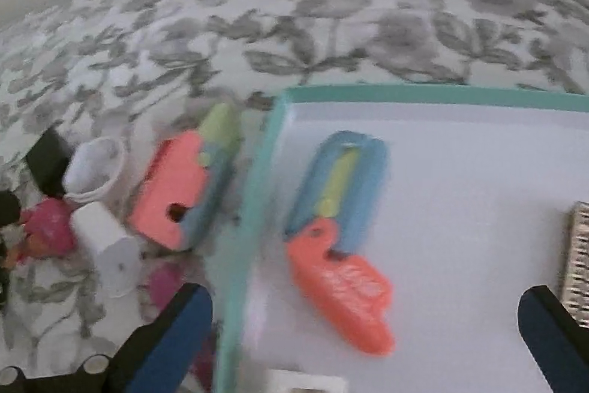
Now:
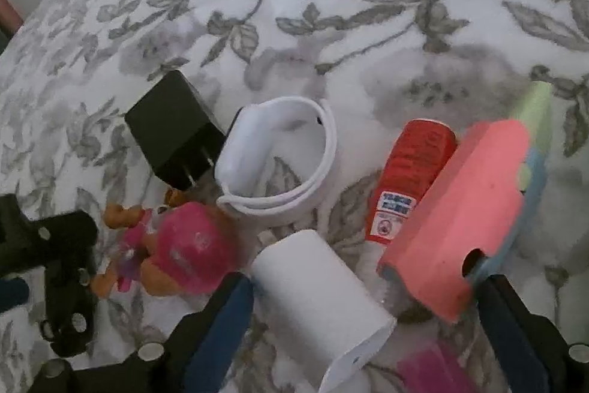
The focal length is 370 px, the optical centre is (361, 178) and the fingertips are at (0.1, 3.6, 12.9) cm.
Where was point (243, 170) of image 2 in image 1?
[79, 180]
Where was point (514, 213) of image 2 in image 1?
[201, 180]
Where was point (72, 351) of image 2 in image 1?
out of view
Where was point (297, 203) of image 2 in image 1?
[102, 194]
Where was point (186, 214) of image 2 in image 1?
[48, 205]
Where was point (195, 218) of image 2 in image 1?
[52, 206]
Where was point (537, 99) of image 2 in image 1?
[214, 116]
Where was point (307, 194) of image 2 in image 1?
[107, 189]
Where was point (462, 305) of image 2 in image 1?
[176, 238]
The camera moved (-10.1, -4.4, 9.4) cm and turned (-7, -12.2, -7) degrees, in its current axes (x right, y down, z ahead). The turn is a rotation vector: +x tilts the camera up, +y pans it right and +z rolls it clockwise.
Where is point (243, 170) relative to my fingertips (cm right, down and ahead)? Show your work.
Match in image 1: (79, 180)
Lens distortion: too large to triangulate
Estimated depth ≈ 14.6 cm
Right of the camera ≈ -4.9 cm
Down from the camera ≈ -0.3 cm
From the fingertips = (right, down, depth) - fingertips = (-4.9, -0.3, 14.6) - (0.1, 3.6, 12.9) = (-5.0, -3.9, 1.7) cm
Is that point where the fingertips would close? no
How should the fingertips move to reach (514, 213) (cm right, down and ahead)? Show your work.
Match in image 1: (201, 180)
Lens distortion: too large to triangulate
Estimated depth ≈ 12.0 cm
Right of the camera ≈ 5.3 cm
Down from the camera ≈ 1.2 cm
From the fingertips = (right, down, depth) - fingertips = (5.3, 1.2, 12.0) - (0.1, 3.6, 12.9) = (5.2, -2.4, -0.9) cm
Is that point where the fingertips would close? no
